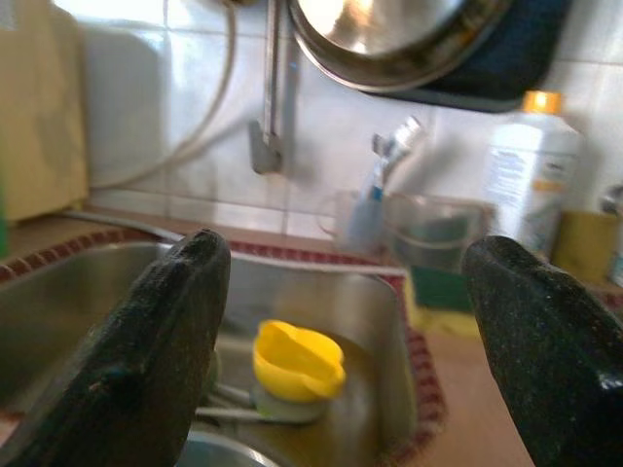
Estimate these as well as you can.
> Depth estimate for the spot at pixel <82, 205>, please. Report lengths in centimeters.
Approximately 62.6 cm
> The spot at pixel <384, 67> and the spot at pixel <318, 236>: which of them is farther from the lens?
The spot at pixel <318, 236>
> Quick sanity check: the spot at pixel <274, 100> more than 67 cm out from the camera?
No
> For this image, determine the depth of the spot at pixel <89, 164>. Report lengths in centimeters.
Approximately 62.9 cm
> Estimate the distance from the camera to the spot at pixel <21, 19>. Report lengths in centimeters.
Approximately 45.4 cm
> If you measured straight from the spot at pixel <318, 236> to the spot at pixel <89, 164> with a ruler, what would you get in centimeters?
Approximately 39.0 cm
